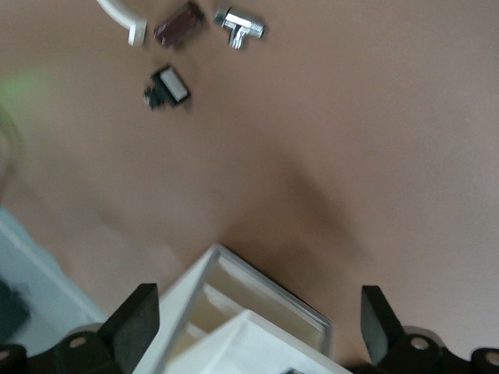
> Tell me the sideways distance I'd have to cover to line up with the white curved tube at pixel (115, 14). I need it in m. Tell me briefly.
0.194 m to the left or so.
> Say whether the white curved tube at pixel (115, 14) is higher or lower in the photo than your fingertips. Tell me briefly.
In the photo, the white curved tube at pixel (115, 14) appears higher than the fingertips.
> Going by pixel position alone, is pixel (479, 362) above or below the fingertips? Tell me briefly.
In the photo, pixel (479, 362) is below the fingertips.
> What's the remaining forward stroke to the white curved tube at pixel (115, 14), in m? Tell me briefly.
0.278 m forward.
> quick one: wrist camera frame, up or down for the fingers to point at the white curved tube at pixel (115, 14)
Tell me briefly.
Head up to aim at the white curved tube at pixel (115, 14).
